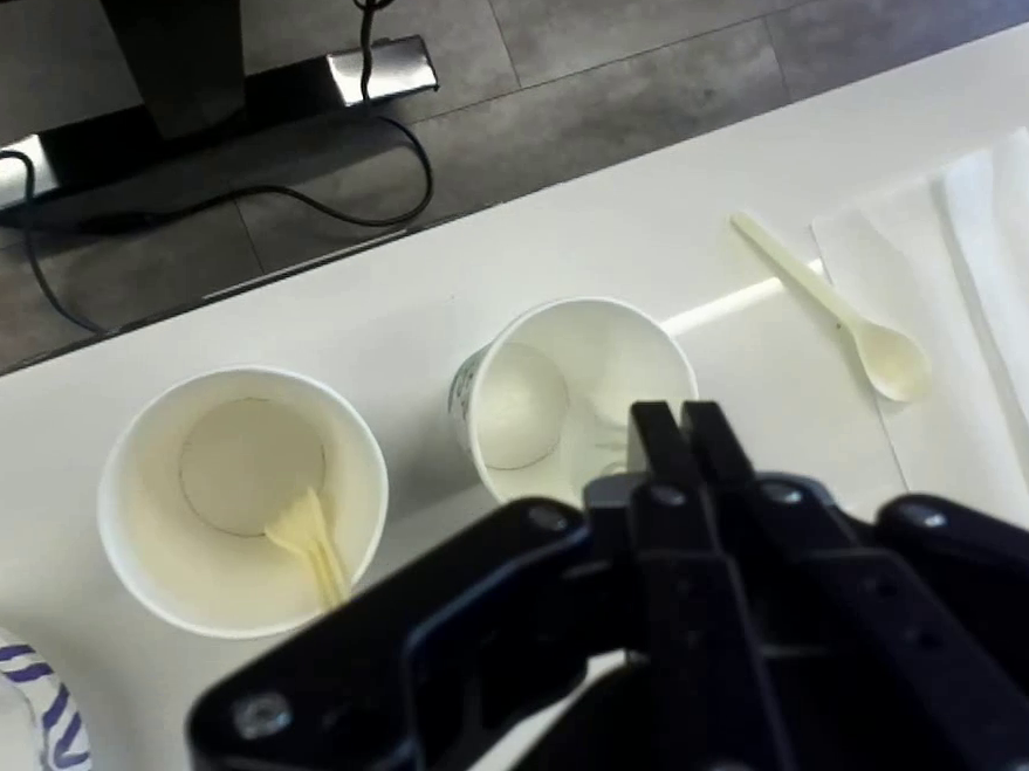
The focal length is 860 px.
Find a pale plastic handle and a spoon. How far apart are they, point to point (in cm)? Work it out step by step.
Pale plastic handle: pixel (740, 219), depth ≈ 45.0 cm
Spoon: pixel (897, 365), depth ≈ 47.0 cm
Gap in the image plane ≈ 11.9 cm
Depth gap = 47.0 - 45.0 = 2.0 cm
Straight-line distance = sqrt(gap in the image plane^2 + depth gap^2) = sqrt(11.9^2 + 2.0^2) = 12.1 cm
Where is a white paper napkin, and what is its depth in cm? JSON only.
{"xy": [948, 257], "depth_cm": 49.0}
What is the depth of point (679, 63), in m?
1.381
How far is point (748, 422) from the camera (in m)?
0.452
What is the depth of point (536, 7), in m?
1.312
